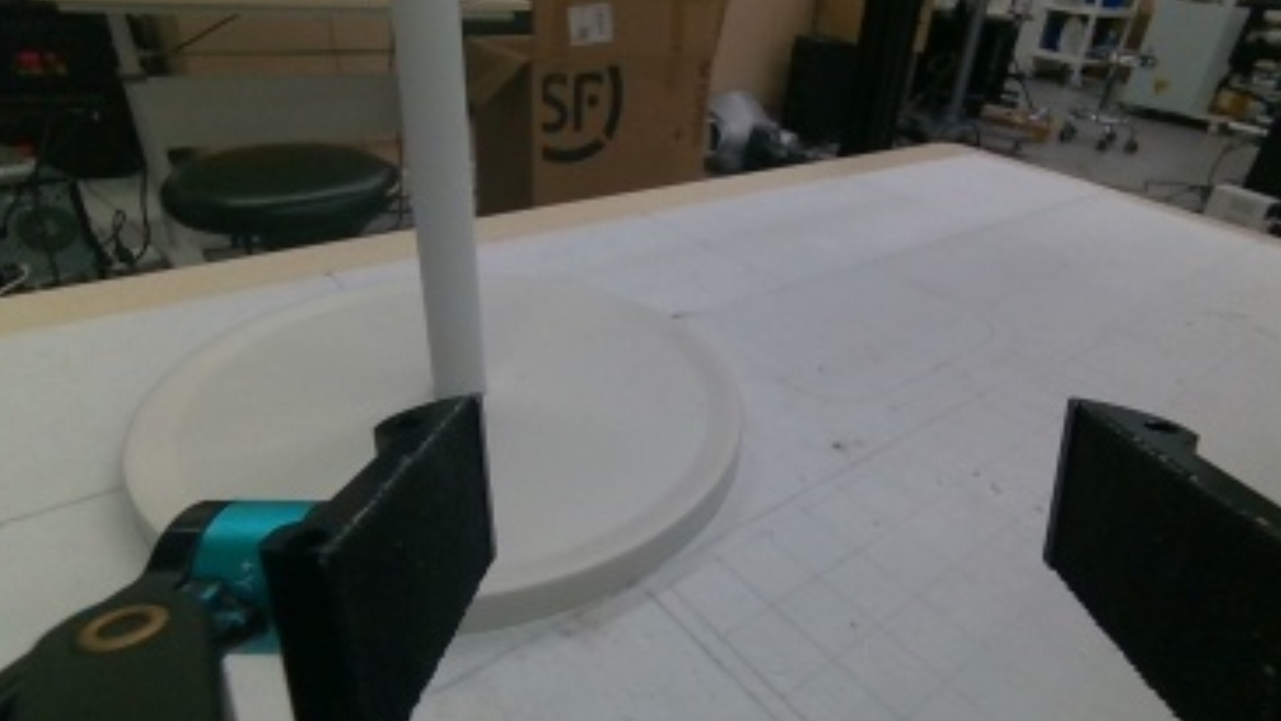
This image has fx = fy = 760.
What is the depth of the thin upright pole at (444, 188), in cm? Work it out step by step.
Actual size ≈ 2.0 cm
Edge pixels: (408, 191), (474, 186)
Apparent size = sqrt((474 - 408)^2 + (191 - 186)^2) = 66 px
Depth = focal length * actual size / apparent size = 760 * 2.0 / 66 = 23.0 cm
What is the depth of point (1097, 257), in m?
0.541
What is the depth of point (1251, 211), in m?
2.763
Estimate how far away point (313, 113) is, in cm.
156.6
